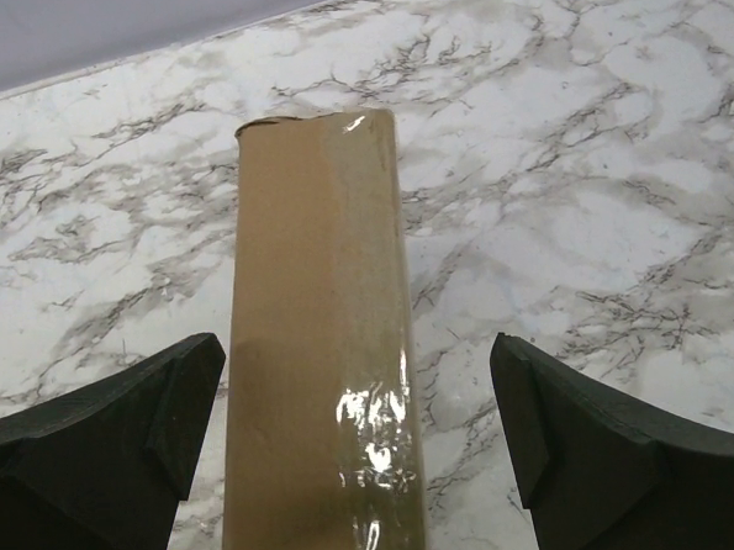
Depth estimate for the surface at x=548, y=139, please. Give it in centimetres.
Approximately 39.6 cm.

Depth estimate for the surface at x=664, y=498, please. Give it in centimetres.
Approximately 6.2 cm.

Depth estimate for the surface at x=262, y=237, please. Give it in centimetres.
Approximately 17.8 cm.

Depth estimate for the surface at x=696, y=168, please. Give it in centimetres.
Approximately 37.8 cm.

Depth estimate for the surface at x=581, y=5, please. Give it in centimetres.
Approximately 44.4 cm.

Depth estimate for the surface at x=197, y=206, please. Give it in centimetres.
Approximately 39.6 cm.

